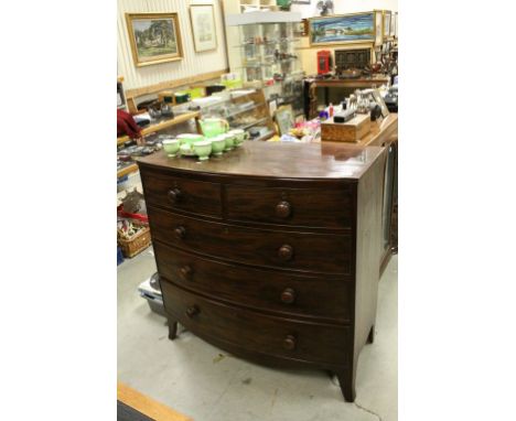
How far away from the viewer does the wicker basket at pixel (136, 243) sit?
12.9 feet
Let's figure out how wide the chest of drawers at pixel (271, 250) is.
3.4 feet
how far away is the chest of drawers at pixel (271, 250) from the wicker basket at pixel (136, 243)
6.1 feet
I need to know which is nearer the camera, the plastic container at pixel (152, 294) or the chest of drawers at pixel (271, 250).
the chest of drawers
